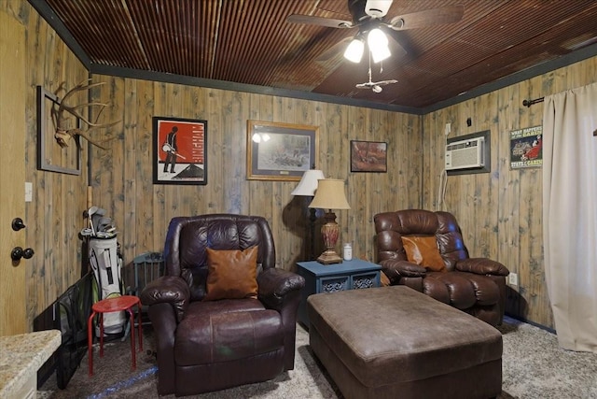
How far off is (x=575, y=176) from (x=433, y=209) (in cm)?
161

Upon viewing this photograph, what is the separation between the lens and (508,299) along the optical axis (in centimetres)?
306

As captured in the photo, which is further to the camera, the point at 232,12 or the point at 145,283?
the point at 145,283

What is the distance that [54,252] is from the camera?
2.11 meters

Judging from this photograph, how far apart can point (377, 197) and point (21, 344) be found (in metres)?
3.61

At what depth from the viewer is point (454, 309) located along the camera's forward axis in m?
1.97

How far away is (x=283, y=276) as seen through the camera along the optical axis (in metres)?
2.16

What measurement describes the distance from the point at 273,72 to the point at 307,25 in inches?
34.9

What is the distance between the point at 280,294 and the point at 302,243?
1506 mm

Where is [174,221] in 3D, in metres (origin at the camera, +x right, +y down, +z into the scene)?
(-1.05, 0.19, 2.49)

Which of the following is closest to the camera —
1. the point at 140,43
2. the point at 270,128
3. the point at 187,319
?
the point at 187,319

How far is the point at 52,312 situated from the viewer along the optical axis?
1931 millimetres

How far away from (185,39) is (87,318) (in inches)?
94.2

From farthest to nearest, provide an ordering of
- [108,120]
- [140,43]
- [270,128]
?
[270,128], [108,120], [140,43]

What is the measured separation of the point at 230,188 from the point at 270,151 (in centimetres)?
61

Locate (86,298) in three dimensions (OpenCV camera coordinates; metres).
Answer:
(-1.75, 0.82, 2.42)

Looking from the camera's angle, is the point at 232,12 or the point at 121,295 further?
the point at 121,295

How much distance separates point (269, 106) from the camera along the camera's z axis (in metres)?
3.38

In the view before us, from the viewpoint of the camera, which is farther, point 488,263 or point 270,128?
point 270,128

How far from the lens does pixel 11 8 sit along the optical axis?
161 cm

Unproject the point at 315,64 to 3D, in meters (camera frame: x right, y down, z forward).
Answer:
(0.16, -1.28, 2.79)

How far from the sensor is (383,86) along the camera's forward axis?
3367 millimetres

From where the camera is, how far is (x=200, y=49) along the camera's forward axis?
8.27ft
